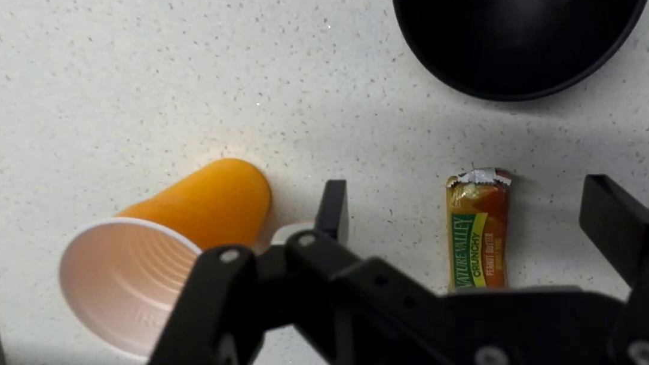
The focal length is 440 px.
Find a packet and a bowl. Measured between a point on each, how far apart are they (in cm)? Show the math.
Packet: at (478, 233), depth ≈ 29.9 cm
Bowl: at (522, 12), depth ≈ 26.5 cm
Difference in the image plane ≈ 14.3 cm
Depth difference = 29.9 - 26.5 = 3.4 cm
Total distance = sqrt(difference in the image plane^2 + depth difference^2) = sqrt(14.3^2 + 3.4^2) = 14.7 cm
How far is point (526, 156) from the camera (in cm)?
30.4
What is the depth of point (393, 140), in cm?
30.8
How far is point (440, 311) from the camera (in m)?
0.080
